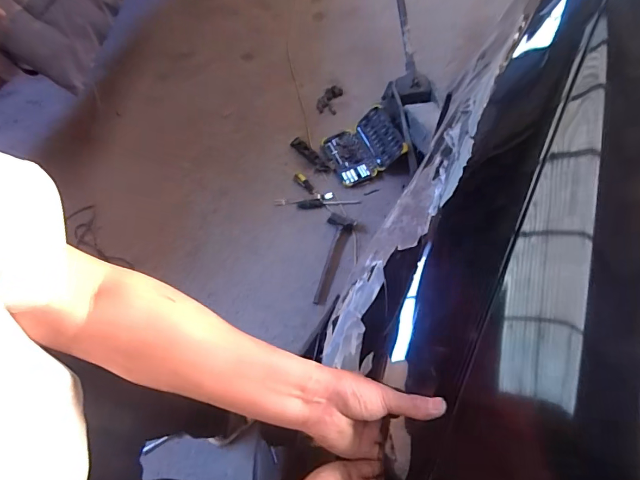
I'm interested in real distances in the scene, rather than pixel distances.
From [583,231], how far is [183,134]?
63.08 inches

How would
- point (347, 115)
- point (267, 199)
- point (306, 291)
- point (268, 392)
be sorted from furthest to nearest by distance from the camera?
point (347, 115) > point (267, 199) > point (306, 291) > point (268, 392)

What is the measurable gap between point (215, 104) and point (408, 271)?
161.2 cm

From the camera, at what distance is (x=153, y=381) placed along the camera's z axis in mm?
342

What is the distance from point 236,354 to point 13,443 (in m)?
0.169

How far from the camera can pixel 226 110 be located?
1.835 meters

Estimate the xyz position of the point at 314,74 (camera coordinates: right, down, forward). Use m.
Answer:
(-0.028, -0.807, 1.934)

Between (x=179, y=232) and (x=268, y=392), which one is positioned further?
(x=179, y=232)

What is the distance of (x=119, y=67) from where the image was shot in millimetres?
1642

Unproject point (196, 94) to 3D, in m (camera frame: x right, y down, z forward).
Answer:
(-0.572, -0.667, 1.804)

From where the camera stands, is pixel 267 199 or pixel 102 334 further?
pixel 267 199

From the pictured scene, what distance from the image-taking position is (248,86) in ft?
6.272

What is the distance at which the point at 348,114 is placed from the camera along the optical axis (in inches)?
74.22

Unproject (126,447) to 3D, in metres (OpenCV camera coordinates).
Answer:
(-0.283, 0.302, 0.572)

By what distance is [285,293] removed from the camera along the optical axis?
1502 millimetres

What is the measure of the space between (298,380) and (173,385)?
0.363ft

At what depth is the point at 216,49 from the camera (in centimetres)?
194.3

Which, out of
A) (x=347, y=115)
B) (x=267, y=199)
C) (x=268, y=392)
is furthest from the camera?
(x=347, y=115)

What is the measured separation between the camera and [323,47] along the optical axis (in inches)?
78.25

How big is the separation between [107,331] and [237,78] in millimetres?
1820

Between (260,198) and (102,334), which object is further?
(260,198)

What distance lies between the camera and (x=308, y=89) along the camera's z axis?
1901 millimetres

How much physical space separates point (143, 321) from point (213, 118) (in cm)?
162.8
